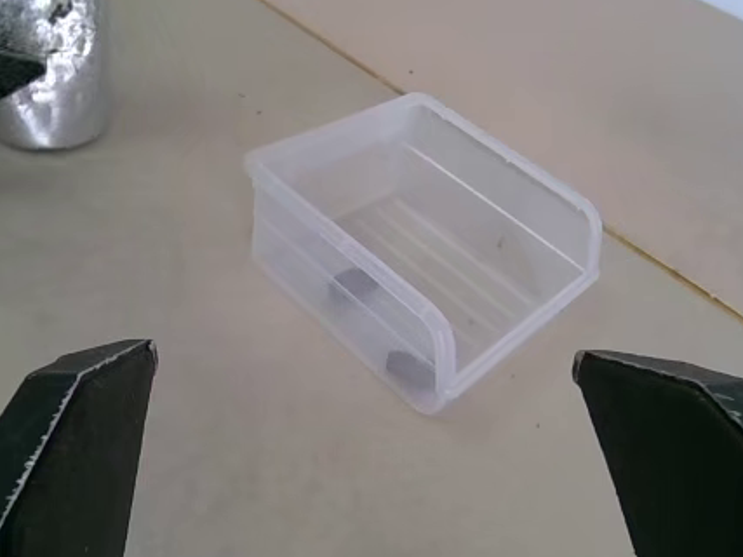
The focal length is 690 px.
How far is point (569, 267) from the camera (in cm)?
28.2
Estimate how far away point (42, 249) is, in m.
0.26
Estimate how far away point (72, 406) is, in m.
0.07
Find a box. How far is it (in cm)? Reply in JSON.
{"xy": [336, 234], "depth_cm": 23.0}
